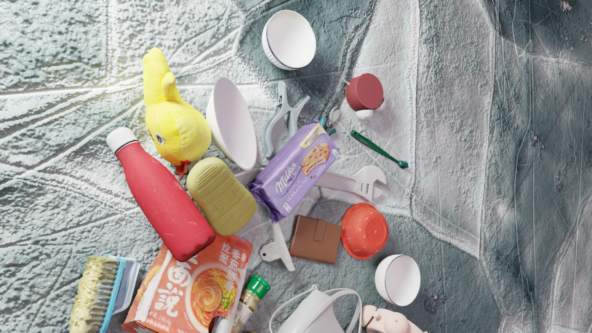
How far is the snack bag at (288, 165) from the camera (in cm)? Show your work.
Edge pixels: (327, 132), (262, 204)
True size ≈ 19.1 cm
Size in the image = √((327 − 262)² + (204 − 132)²) = 97 px
Focal length ≈ 420 px
Depth = focal length × true size ÷ size in the image = 420 × 19.1 ÷ 97 = 82.7 cm
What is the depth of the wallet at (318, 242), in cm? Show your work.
Edge pixels: (292, 234), (339, 245)
True size ≈ 10.2 cm
Size in the image = √((339 − 292)² + (245 − 234)²) = 48 px
Depth = focal length × true size ÷ size in the image = 420 × 10.2 ÷ 48 = 89.2 cm
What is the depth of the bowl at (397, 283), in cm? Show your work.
Edge pixels: (399, 254), (399, 306)
True size ≈ 12.0 cm
Size in the image = 306 − 254 = 52 px
Depth = focal length × true size ÷ size in the image = 420 × 12.0 ÷ 52 = 96.9 cm
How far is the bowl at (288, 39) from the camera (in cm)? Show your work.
Edge pixels: (289, 9), (289, 70)
True size ≈ 12.4 cm
Size in the image = 70 − 9 = 61 px
Depth = focal length × true size ÷ size in the image = 420 × 12.4 ÷ 61 = 85.4 cm
